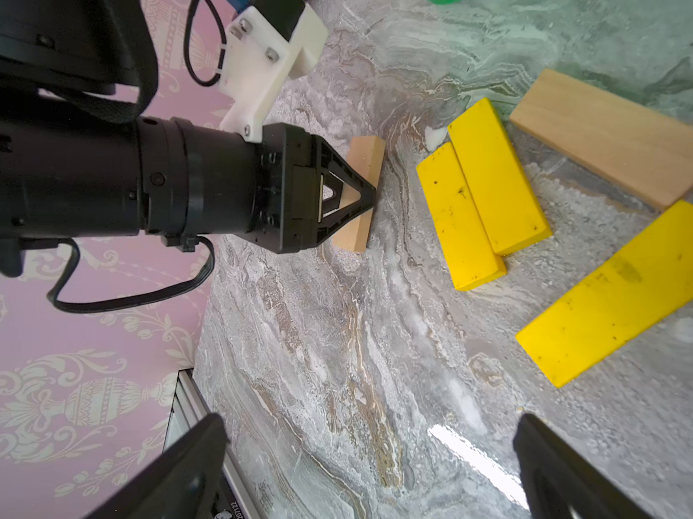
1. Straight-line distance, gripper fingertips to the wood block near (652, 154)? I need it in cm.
16.2 cm
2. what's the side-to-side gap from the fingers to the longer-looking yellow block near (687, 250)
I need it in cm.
right: 13.0 cm
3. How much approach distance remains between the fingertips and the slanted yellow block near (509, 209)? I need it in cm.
10.5 cm
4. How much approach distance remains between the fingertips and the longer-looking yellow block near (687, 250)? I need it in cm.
4.9 cm
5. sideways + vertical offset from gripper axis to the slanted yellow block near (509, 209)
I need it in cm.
right: 8.1 cm, up: 3.6 cm
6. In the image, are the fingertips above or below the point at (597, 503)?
above
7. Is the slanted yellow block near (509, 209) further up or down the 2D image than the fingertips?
up
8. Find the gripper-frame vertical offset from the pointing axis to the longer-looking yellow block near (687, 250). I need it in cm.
up: 3.7 cm
